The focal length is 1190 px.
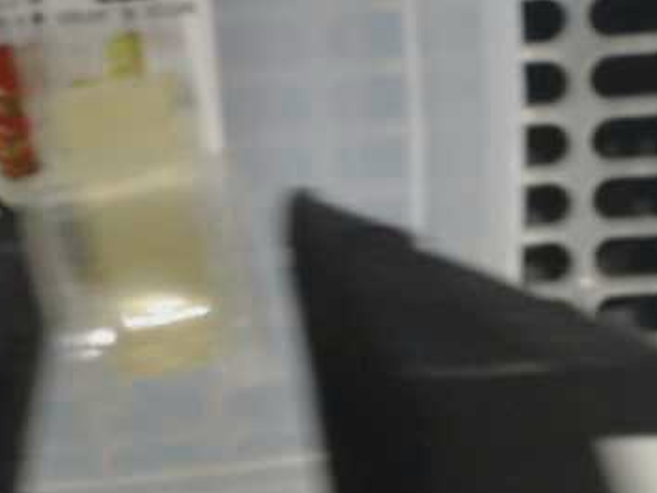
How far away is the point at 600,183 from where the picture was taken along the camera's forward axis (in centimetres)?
27.3

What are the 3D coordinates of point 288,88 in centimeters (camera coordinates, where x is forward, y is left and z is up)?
(20.6, 0.7, 2.7)

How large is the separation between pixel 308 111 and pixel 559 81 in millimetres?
77

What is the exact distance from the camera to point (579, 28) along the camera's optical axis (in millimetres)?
253

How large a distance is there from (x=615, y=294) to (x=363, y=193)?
85 millimetres

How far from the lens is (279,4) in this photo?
201 mm

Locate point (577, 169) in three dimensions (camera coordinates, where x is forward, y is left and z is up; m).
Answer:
(0.260, -0.053, 0.017)

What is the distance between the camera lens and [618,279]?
0.27 metres

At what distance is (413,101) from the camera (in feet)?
0.67

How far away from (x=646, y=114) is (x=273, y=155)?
10.1 cm

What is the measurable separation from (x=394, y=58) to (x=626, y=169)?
81 mm

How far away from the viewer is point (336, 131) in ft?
0.68

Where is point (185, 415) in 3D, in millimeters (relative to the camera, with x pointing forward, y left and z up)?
(219, 26, -31)

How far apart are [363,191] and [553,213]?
0.07 metres

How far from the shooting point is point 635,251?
27.4 cm

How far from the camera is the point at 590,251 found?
0.27m

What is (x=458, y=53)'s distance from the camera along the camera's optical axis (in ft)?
0.65
